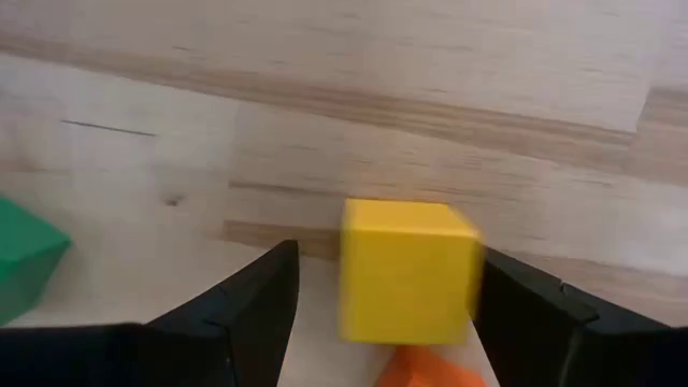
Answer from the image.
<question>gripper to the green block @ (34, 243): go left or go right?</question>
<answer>left</answer>
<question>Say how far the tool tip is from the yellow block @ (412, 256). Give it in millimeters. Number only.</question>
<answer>26</answer>
